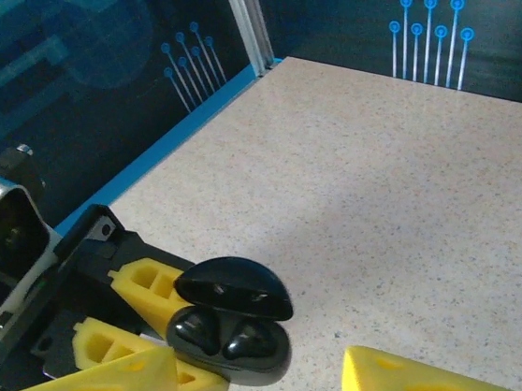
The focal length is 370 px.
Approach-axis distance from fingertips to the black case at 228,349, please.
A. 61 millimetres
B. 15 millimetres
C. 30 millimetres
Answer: C
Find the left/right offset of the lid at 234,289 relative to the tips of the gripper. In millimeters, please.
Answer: left: 8 millimetres
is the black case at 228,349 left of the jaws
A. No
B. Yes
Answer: B
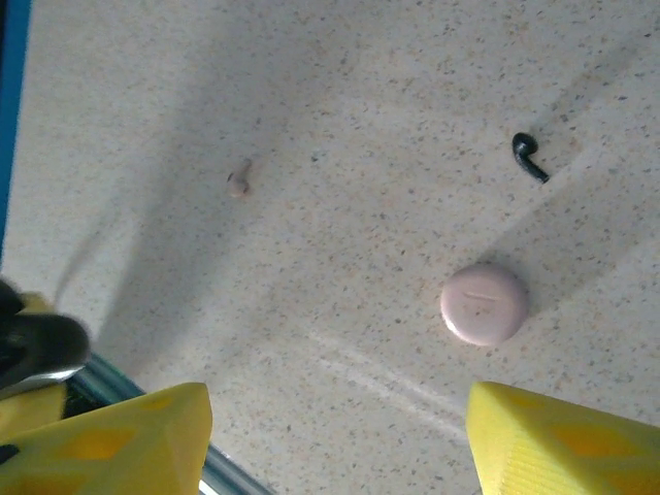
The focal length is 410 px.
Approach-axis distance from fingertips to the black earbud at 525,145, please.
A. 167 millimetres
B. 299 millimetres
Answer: A
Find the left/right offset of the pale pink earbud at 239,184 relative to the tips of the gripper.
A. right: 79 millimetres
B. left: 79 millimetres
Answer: B
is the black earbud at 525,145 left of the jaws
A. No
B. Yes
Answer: A
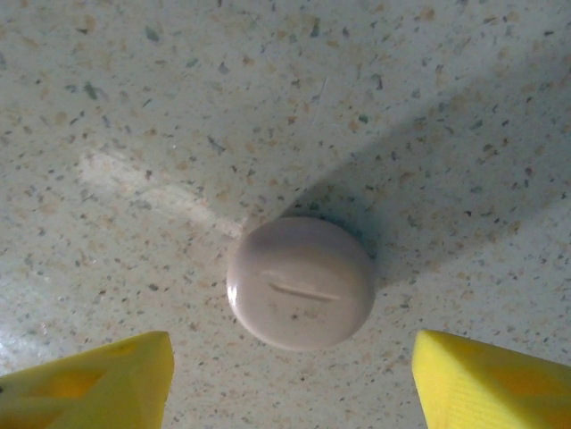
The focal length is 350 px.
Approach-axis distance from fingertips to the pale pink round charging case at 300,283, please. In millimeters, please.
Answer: 18 millimetres
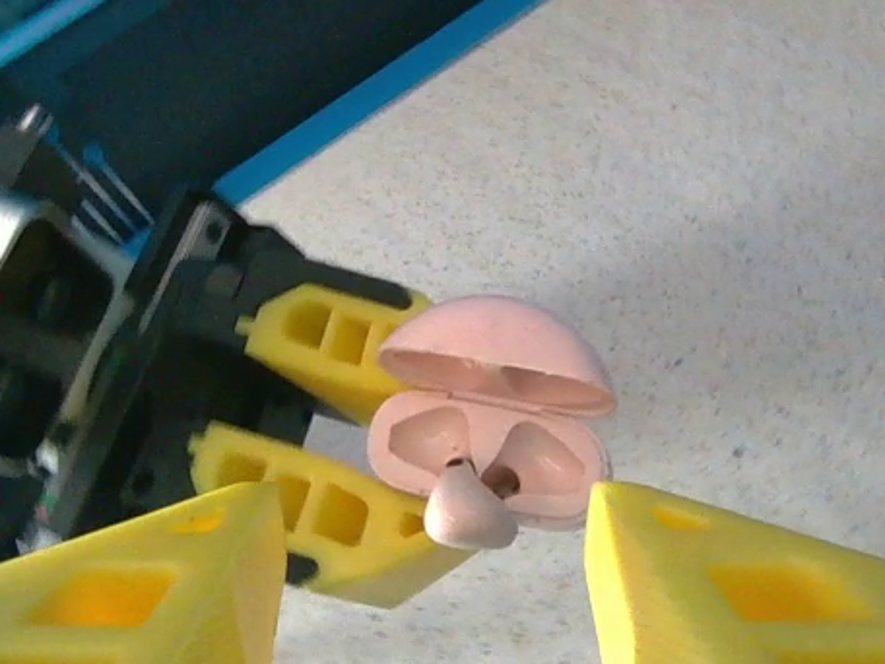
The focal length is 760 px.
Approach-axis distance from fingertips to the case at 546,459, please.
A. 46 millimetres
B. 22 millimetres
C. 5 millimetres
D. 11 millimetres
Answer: A
